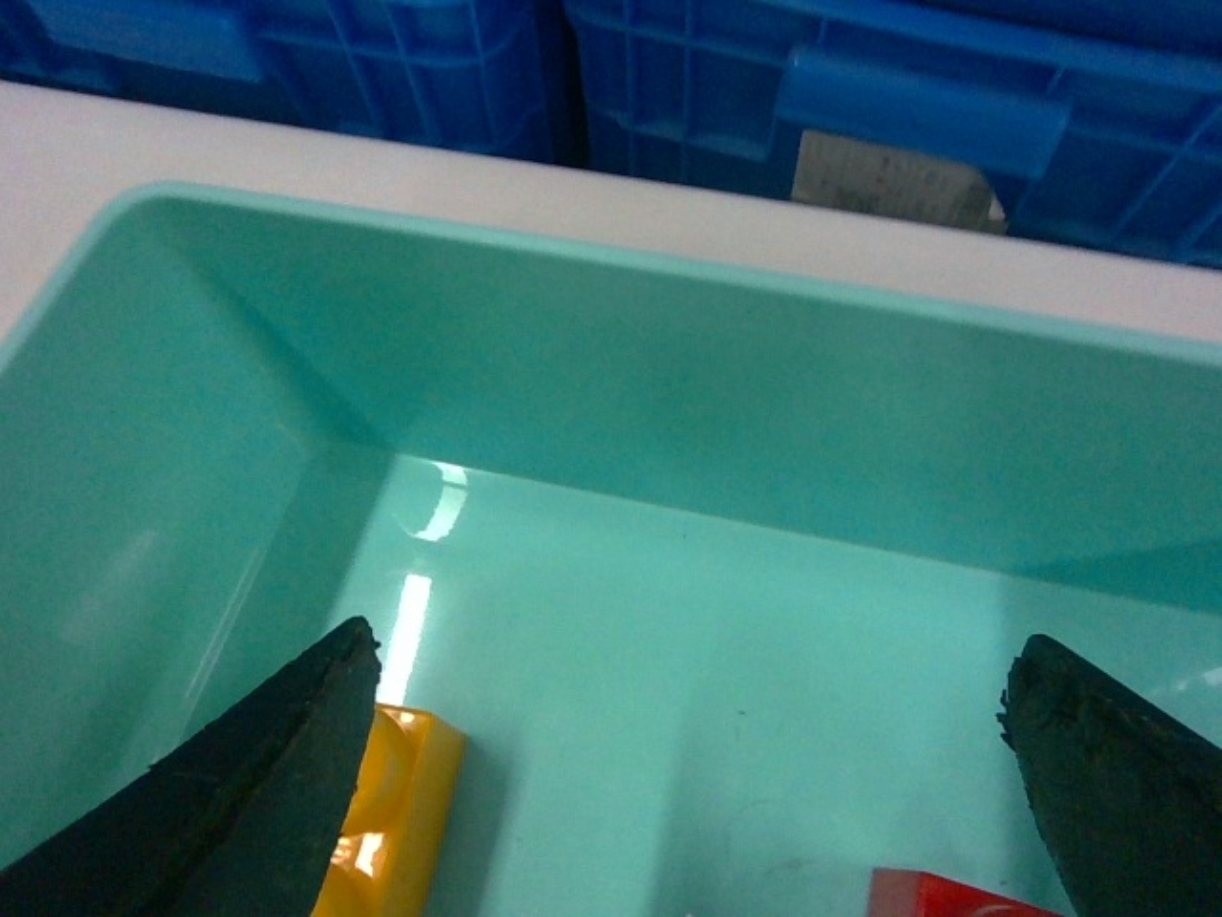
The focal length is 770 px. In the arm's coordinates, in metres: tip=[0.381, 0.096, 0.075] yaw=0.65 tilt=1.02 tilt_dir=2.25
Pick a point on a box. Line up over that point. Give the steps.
Box: pixel (575, 365)
Spot straight below the gripper: (670, 769)
Error right in the image: about -0.023 m
Error up in the image: about 0.082 m
Image right, in the arm's axes = (cos(yaw), sin(yaw)) = (cos(0.65), sin(0.65)) = (0.796, 0.605)
Image up, in the arm's axes = (-sin(yaw), cos(yaw)) = (-0.605, 0.796)
Move = error right * image right + error up * image up = -0.023 * (0.796, 0.605) + 0.082 * (-0.605, 0.796) = (-0.068, 0.051) m
Goal = tip + move = (0.381, 0.096) + (-0.068, 0.051) = (0.313, 0.147) m
Length of the move = sqrt((-0.068)^2 + 0.051^2) = 0.085 m
Lined up before the move (within 0.02 m)? 0.085 >= 0.02, so no
